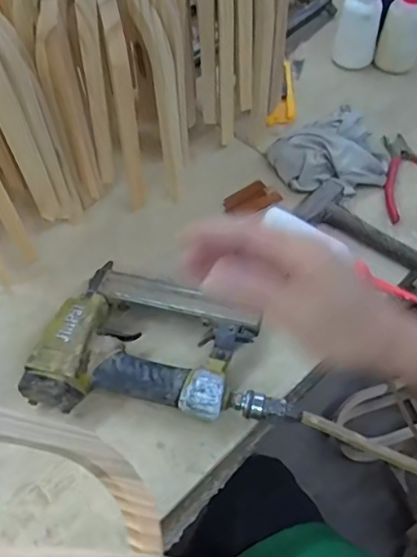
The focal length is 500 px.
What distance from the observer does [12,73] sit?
15.65 inches

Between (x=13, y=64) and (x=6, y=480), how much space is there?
343 millimetres

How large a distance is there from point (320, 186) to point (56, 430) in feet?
1.39

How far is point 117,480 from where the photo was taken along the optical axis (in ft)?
1.02

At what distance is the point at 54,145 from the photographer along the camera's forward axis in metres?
0.48

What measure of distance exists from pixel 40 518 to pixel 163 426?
119mm

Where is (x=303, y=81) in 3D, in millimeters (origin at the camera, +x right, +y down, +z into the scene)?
(146, -302, 749)

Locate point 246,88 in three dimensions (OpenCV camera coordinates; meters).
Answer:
(0.046, -0.226, 0.584)

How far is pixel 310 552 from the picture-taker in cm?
51.7

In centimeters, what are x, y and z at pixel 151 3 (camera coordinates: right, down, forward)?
(-5.0, -24.1, 43.2)

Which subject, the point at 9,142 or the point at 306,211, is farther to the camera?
the point at 306,211

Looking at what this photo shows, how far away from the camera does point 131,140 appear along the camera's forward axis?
0.51 m

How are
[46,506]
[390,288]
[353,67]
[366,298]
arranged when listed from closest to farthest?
[366,298], [46,506], [390,288], [353,67]

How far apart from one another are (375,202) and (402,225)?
4.3 cm

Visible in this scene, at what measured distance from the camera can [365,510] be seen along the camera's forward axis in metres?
1.00

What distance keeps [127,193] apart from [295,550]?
431 millimetres

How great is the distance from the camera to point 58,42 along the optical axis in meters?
0.42

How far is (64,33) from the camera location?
0.41 meters

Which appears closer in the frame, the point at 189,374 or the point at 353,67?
the point at 189,374

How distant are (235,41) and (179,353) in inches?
13.26

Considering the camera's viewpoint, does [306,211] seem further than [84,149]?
Yes

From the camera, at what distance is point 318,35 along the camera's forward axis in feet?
2.56

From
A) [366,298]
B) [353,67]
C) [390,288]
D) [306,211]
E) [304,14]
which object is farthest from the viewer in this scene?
[304,14]
